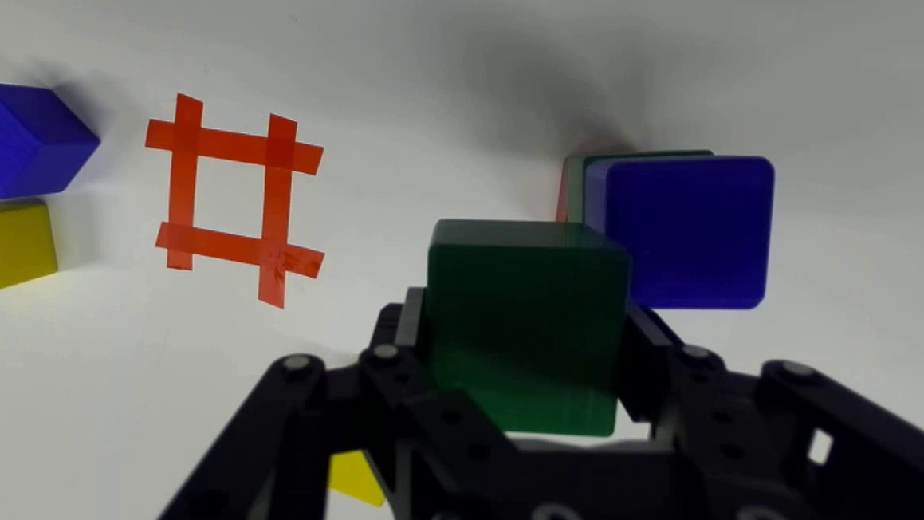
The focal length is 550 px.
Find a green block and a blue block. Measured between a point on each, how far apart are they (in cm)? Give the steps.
Green block: at (528, 278), depth: about 14.1 cm
Blue block: at (18, 139), depth: about 31.9 cm
Offset in the image plane: about 26.8 cm
Depth offset = 31.9 - 14.1 = 17.8 cm
Total distance = sqrt(offset in the image plane^2 + depth offset^2) = sqrt(26.8^2 + 17.8^2) = 32.2 cm
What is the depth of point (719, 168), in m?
0.169
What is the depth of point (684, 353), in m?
0.122
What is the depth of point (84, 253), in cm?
38.5
